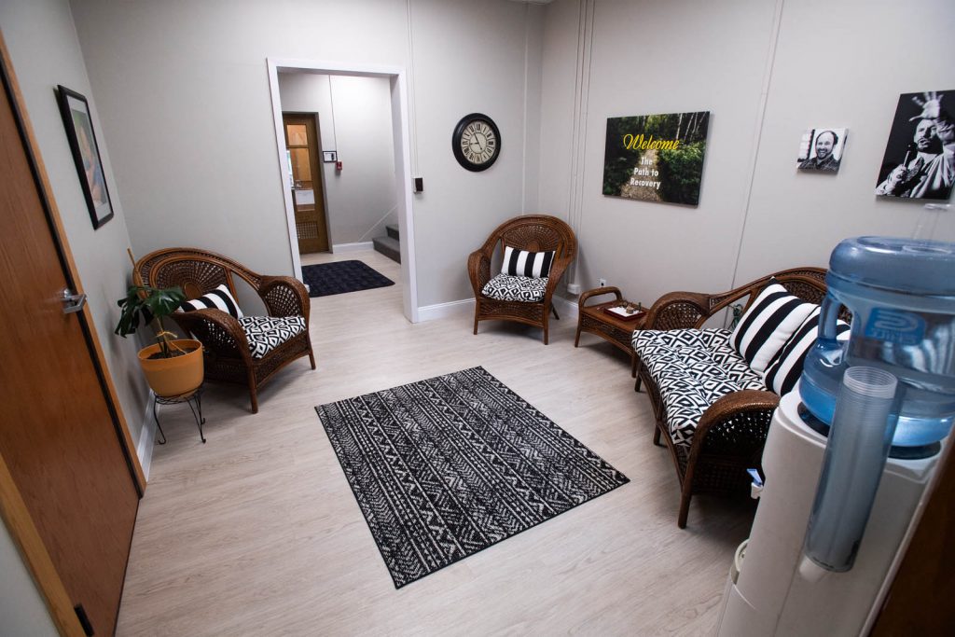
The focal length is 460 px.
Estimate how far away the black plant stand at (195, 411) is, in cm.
250.9
